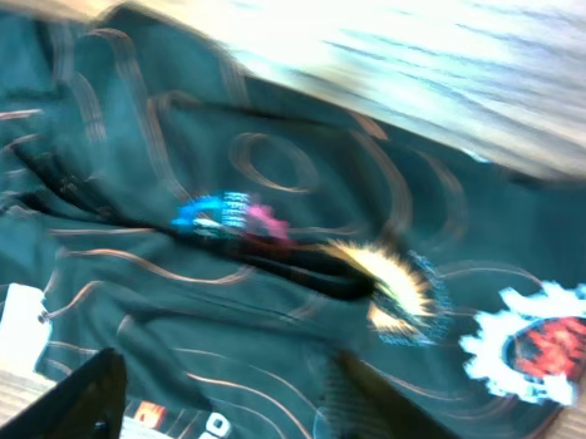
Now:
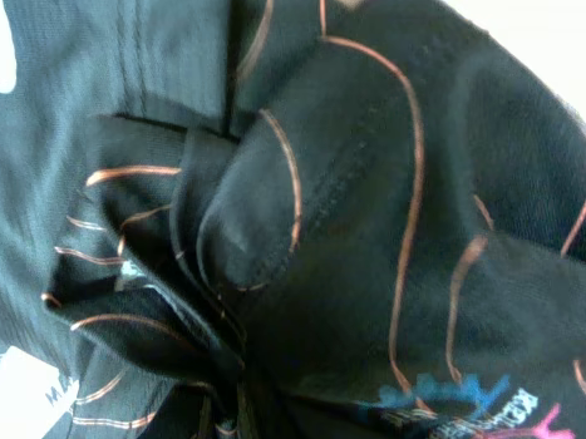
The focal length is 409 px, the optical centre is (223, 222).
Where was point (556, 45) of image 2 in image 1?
[216, 20]
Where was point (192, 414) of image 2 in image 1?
on the gripper
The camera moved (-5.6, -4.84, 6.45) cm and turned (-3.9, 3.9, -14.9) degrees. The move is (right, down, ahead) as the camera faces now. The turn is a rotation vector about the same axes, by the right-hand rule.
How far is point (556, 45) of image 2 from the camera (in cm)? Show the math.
In image 1: (216, 20)
Lens distortion: small
With the camera's turn undone = (216, 20) rotated by (3.9, -3.9, 14.9) degrees = (245, -14)
Shift in x = 245 − 556 = -311 px
Pixels from centre = 245 − 223 = 22 px
Depth = (focal length × move right − pixels from centre × move ahead) / shift = (409 × (-5.6) − 22 × 6.45) / (-311) = (-2290.4 − 141.9) / (-311) = -2432.3 / (-311) = 7.8 cm
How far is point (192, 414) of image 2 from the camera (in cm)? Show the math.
In image 1: it moves with the camera, so can't triangulate
Depth ≈ 6.3 cm
